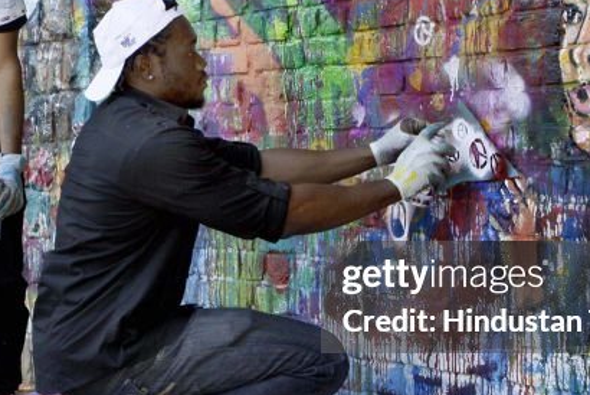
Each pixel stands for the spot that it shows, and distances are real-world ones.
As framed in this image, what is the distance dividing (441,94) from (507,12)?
378mm

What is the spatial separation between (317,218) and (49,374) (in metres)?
1.02

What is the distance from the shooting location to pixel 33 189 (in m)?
6.95

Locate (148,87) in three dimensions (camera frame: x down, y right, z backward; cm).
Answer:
(-35, -46, -456)

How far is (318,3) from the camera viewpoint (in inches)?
205

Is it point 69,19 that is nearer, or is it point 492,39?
point 492,39

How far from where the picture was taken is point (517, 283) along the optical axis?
14.8 feet

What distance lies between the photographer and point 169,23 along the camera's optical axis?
14.8 ft

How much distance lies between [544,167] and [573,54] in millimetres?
351

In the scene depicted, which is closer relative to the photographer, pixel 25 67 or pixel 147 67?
pixel 147 67

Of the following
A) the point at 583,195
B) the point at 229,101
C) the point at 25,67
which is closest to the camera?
the point at 583,195

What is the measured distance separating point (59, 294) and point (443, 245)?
124cm

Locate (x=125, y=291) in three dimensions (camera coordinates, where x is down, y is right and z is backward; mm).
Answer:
(296, -530, -4568)

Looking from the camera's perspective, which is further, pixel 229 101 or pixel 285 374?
pixel 229 101

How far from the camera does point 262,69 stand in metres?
5.48

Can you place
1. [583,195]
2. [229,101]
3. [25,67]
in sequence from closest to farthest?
[583,195] → [229,101] → [25,67]

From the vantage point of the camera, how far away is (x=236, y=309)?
466cm

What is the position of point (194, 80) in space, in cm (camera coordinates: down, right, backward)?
(-37, -32, -463)

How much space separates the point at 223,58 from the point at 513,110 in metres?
1.53

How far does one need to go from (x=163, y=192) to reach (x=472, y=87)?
1038 millimetres

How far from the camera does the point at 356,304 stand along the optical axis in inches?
201

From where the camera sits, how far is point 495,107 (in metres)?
4.56

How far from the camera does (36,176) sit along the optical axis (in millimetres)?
6925
